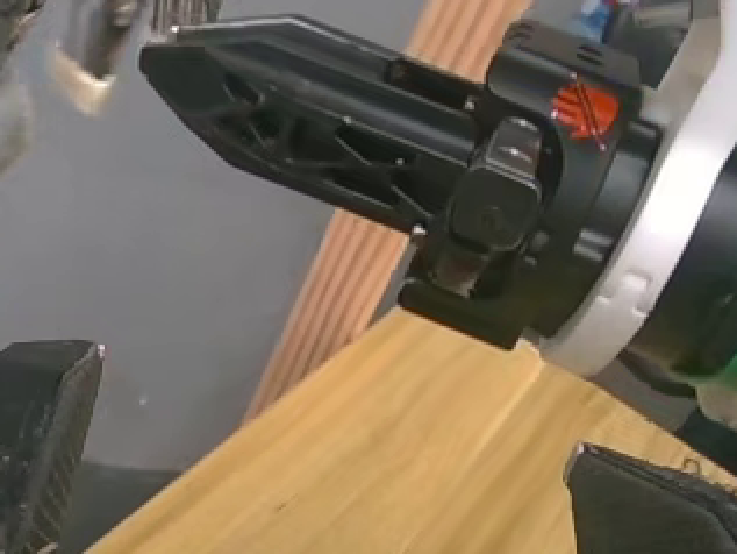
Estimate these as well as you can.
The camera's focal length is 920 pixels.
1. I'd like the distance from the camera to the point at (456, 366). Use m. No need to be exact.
approx. 0.56 m
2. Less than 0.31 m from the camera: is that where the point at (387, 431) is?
no
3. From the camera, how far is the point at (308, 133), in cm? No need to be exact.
approx. 17 cm
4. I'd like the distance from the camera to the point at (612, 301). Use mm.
approx. 169 mm
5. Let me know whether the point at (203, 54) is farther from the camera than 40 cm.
no
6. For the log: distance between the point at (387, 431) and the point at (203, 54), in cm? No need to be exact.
approx. 36 cm
